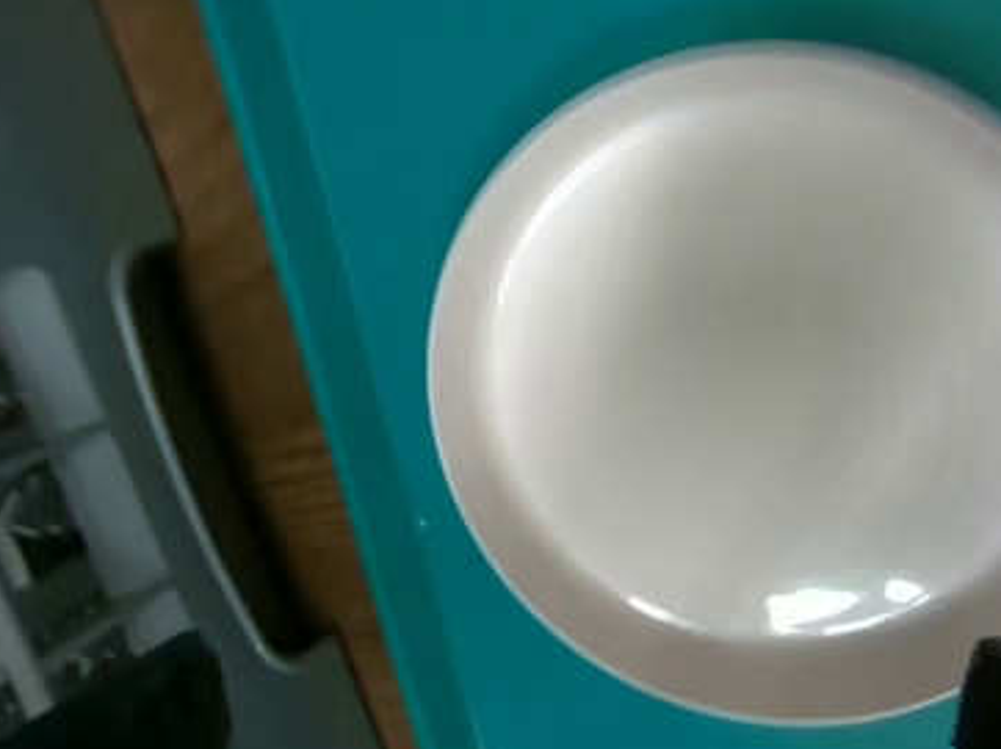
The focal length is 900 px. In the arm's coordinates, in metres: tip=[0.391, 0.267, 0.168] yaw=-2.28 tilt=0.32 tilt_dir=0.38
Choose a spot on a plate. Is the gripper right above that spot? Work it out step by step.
Plate: pixel (792, 374)
Going straight down, the gripper lands at: (763, 322)
Offset right in the picture ≈ 0.010 m
Offset up in the picture ≈ -0.014 m
Picture right, in the arm's axes = (cos(yaw), sin(yaw)) = (cos(-2.28), sin(-2.28)) = (-0.651, -0.759)
Picture up, in the arm's axes = (-sin(yaw), cos(yaw)) = (0.759, -0.651)
Move = offset right · picture right + offset up · picture up = 0.010 · (-0.651, -0.759) + (-0.014) · (0.759, -0.651) = (-0.017, 0.002) m
Target = tip + move = (0.391, 0.267) + (-0.017, 0.002) = (0.374, 0.269) m
Length of the move = √((-0.017)² + 0.002²) = 0.017 m
Lined up (within 0.02 m)? 0.017 < 0.02, so yes
